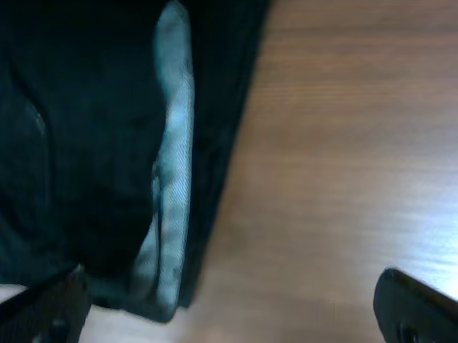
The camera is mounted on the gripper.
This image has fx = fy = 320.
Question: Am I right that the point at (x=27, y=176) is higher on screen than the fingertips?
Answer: Yes.

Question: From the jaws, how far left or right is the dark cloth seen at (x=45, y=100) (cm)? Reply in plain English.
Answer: The side-to-side move that centers the gripper on the dark cloth seen at (x=45, y=100) is 16.5 centimeters left.

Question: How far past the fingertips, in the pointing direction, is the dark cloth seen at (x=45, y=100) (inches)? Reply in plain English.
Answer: Projected onto the approach axis, the distance from the fingertips to the dark cloth seen at (x=45, y=100) comes to 7.9 inches.

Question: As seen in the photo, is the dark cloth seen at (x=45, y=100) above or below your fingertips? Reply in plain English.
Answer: In the photo, the dark cloth seen at (x=45, y=100) is above the fingertips.

